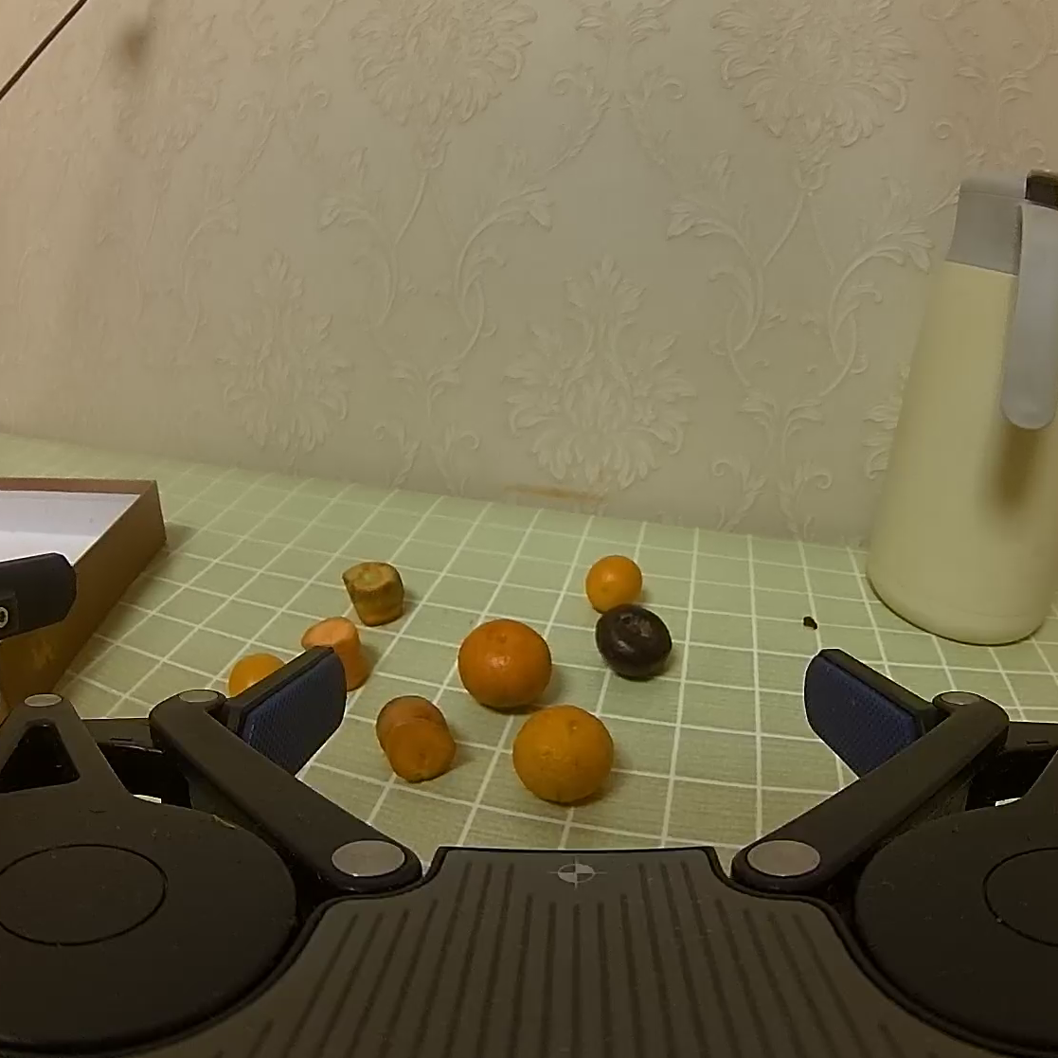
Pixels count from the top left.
(1) Going straight to the cream jug from the small orange fruit located at 564,746, does the wrist move toward the image's left or right side?
Solution: right
(2) In pixel coordinates with the origin at the top-left and y increasing downward, which has the smaller y value: the dark fruit located at 632,635 or the cream jug?
Solution: the cream jug
(3) If only a small saucer is free to put one down on, which would fit on it less easily, the cream jug or the small orange fruit located at 564,746?
Solution: the cream jug
(4) If a printer prints this photo starting from its bottom edge, which of the cream jug or the dark fruit located at 632,635 gets printed first?
Solution: the dark fruit
(5) If only a small patch of counter is free, is the cream jug the worse one to put there rather than the small orange fruit located at 564,746?
Solution: yes
(6) If the small orange fruit located at 564,746 and the smaller orange located at 616,580 were towed in a line straight toward the camera, would the smaller orange located at 616,580 be in front?
Solution: no
